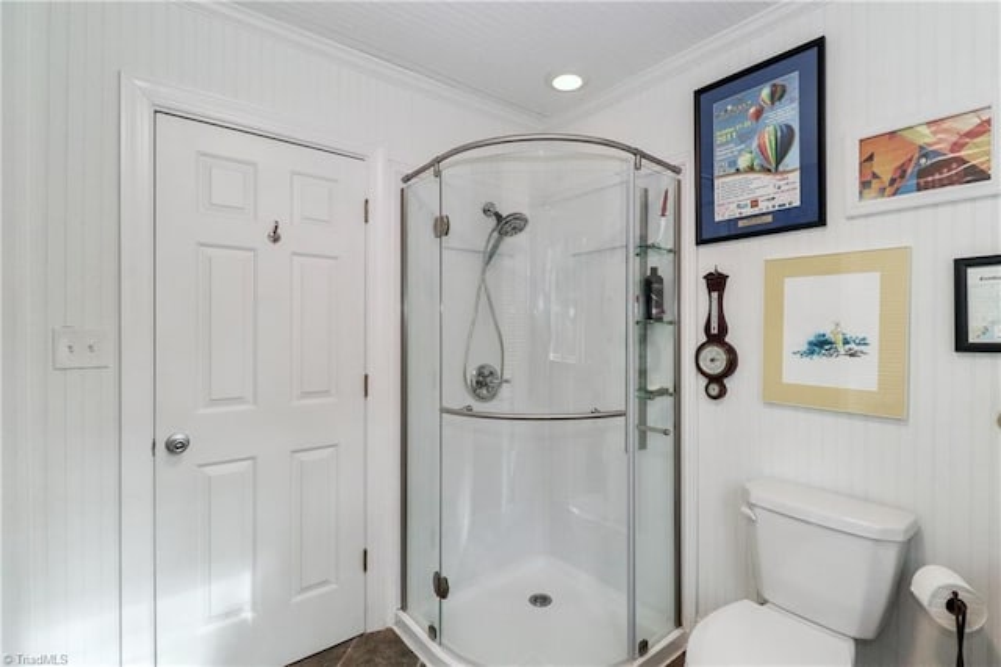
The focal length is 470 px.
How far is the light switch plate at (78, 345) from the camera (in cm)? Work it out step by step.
Edges: (52, 348), (112, 348)
Physical size ≈ 18.3 cm
Apparent size = 112 - 52 = 60 px
Distance = focal length × physical size / apparent size = 470 × 18.3 / 60 = 143.3 cm
